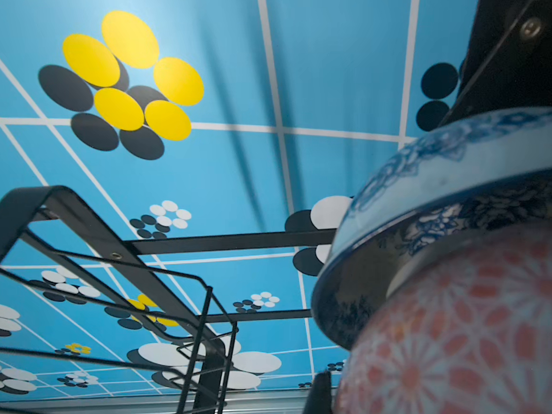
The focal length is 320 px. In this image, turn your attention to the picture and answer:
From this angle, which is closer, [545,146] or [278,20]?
[545,146]

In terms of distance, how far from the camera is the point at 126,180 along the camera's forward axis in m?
0.313

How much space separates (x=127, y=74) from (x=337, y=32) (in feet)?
0.481

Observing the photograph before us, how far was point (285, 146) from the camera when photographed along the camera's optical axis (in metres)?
0.262

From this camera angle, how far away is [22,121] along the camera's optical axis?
0.282 metres

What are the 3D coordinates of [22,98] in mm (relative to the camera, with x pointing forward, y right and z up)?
(267, -180, 73)

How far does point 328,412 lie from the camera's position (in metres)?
0.076

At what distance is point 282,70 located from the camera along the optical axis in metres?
0.219

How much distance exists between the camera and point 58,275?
44.2 cm

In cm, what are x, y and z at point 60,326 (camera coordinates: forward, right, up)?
(54.6, -32.0, -17.0)

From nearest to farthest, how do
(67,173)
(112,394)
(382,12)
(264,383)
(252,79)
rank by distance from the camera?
1. (382,12)
2. (252,79)
3. (67,173)
4. (264,383)
5. (112,394)

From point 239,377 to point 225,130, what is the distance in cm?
54.2

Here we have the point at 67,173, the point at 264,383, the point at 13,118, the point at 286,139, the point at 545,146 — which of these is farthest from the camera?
the point at 264,383

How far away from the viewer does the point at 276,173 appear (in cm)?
28.4

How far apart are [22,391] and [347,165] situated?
861mm

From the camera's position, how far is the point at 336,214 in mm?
309

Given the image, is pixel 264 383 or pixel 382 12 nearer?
pixel 382 12

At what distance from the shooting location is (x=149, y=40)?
0.221 m

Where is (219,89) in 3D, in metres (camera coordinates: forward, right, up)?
(0.237, -0.037, 0.078)

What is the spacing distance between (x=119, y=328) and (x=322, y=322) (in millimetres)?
522

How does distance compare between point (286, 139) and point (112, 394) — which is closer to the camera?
point (286, 139)

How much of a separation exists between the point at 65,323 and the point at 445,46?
602 mm

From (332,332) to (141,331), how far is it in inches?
19.95
